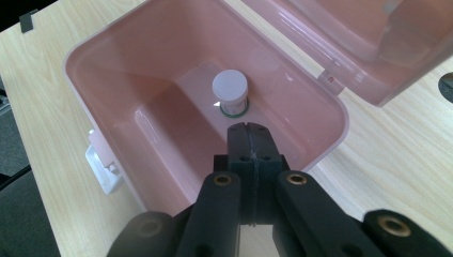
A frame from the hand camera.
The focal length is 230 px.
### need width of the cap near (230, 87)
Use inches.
approx. 1.5 in

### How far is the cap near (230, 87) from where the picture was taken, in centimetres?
approx. 26.2 cm

